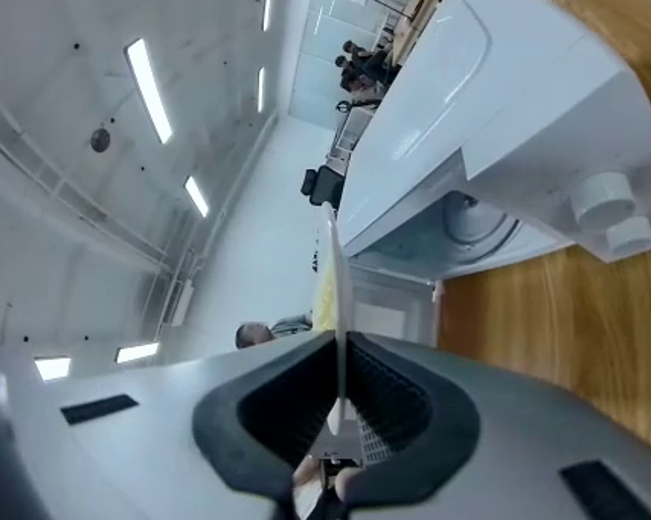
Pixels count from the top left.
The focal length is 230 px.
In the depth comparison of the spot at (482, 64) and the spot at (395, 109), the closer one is the spot at (482, 64).
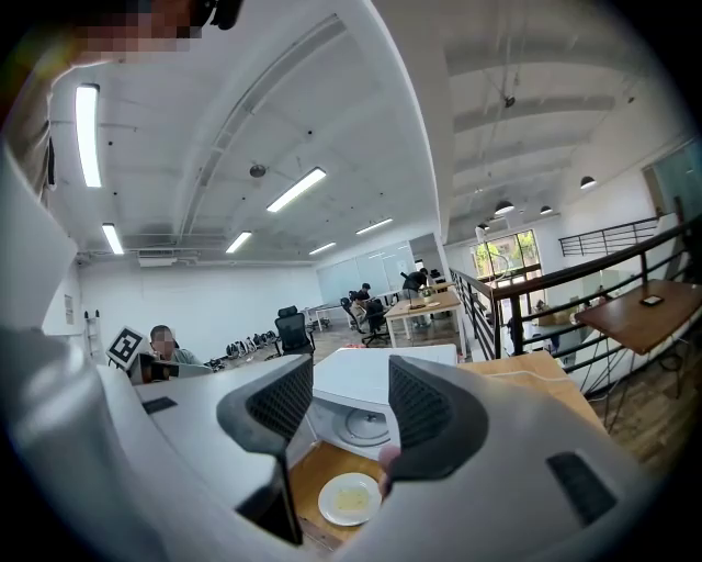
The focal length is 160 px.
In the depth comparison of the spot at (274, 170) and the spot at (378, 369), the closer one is the spot at (378, 369).
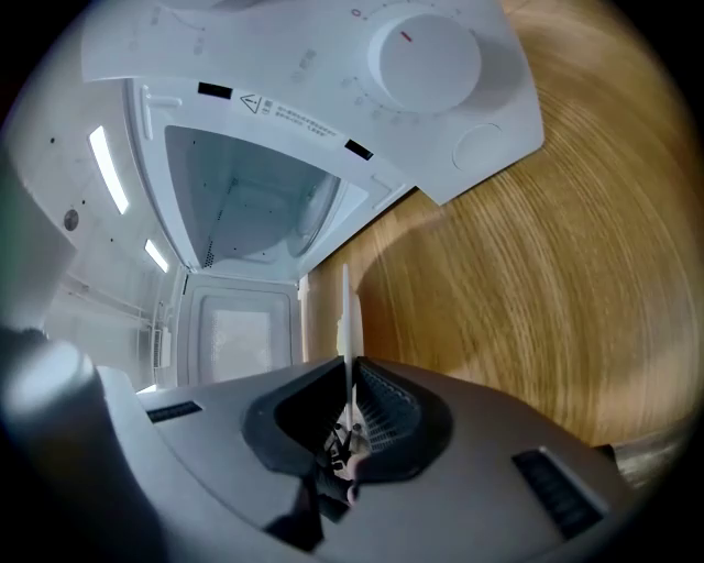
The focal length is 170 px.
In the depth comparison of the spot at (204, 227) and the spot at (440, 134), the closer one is the spot at (440, 134).
